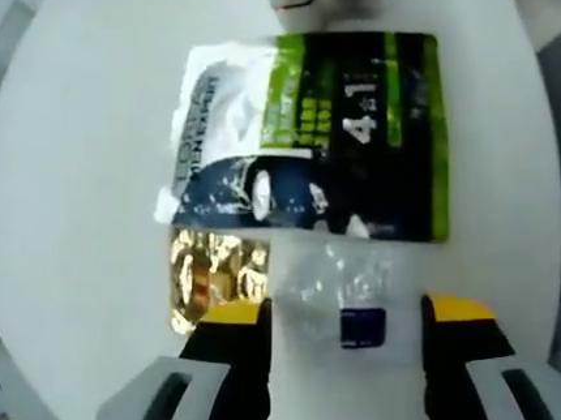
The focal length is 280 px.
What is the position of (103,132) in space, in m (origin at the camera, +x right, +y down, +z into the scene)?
(-0.150, -0.057, 0.189)

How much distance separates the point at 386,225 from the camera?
0.120 metres

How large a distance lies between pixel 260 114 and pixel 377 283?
0.106m

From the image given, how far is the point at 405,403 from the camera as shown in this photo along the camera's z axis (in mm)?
112

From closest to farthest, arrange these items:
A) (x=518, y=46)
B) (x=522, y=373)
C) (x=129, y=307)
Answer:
(x=522, y=373) → (x=518, y=46) → (x=129, y=307)

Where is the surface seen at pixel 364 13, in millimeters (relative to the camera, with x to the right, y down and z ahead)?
(45, -117, 130)

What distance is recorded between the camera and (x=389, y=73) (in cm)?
12.4

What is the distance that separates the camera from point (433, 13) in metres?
0.121

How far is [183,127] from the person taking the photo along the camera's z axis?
0.524ft

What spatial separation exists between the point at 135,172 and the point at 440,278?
19.4 centimetres

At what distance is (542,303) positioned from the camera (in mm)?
93

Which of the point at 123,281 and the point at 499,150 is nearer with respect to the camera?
the point at 499,150

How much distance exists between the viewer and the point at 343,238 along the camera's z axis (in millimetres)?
127

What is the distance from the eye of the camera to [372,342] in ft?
0.397

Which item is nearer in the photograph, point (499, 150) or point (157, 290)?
point (499, 150)

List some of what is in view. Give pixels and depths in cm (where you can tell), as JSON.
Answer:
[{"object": "flat green-and-dark packet", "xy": [317, 140], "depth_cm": 13.2}, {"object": "gold foil packet", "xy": [210, 273], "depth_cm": 14.8}, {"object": "clear little sachet", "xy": [337, 296]}, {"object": "white bench", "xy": [76, 185]}]

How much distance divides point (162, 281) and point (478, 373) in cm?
16.4
